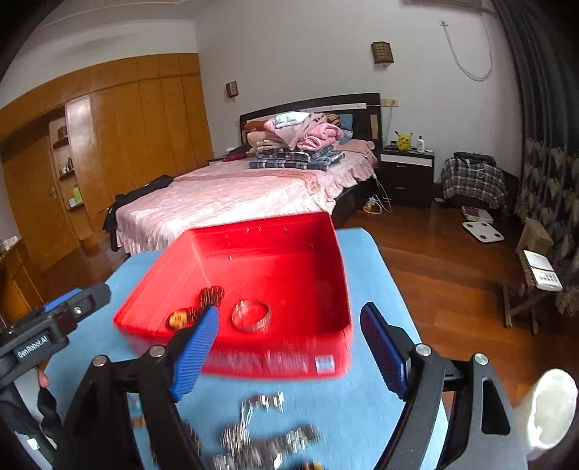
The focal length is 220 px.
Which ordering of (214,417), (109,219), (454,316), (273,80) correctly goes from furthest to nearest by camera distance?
(273,80) → (109,219) → (454,316) → (214,417)

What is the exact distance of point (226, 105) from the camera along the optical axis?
2811mm

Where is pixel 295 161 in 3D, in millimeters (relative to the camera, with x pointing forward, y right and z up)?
(1291, 37, 521)

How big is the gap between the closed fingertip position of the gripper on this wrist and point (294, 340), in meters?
0.03

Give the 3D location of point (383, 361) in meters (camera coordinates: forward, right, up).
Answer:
(0.075, 0.038, -0.046)

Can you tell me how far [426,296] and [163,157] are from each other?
3.53 metres

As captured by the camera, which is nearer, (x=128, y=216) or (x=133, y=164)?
(x=128, y=216)

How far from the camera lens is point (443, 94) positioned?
4.307 feet

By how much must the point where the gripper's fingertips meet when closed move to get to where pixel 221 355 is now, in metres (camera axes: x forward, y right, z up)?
(0.035, -0.058, -0.054)

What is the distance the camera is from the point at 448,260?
1041 millimetres

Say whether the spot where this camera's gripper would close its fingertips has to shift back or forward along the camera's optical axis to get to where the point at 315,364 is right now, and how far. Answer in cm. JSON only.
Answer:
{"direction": "forward", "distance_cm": 3.2}

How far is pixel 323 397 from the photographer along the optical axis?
0.16 meters

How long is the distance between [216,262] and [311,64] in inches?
101.09

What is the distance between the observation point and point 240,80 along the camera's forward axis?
243.6 cm

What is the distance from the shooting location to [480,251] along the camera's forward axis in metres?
1.03

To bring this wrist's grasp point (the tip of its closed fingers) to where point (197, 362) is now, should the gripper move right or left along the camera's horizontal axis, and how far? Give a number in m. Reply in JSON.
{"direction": "left", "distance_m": 0.038}

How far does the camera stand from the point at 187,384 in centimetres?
6.3

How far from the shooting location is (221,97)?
276.3cm

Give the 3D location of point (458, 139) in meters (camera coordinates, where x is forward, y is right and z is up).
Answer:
(1.456, 1.580, 1.004)

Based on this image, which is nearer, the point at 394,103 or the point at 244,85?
the point at 394,103

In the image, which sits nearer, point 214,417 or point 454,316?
point 214,417

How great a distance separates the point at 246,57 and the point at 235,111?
875 millimetres

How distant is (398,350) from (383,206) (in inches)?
74.66

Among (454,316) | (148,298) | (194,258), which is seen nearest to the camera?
(148,298)

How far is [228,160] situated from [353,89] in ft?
5.14

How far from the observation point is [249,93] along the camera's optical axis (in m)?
2.49

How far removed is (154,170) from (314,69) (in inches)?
100.80
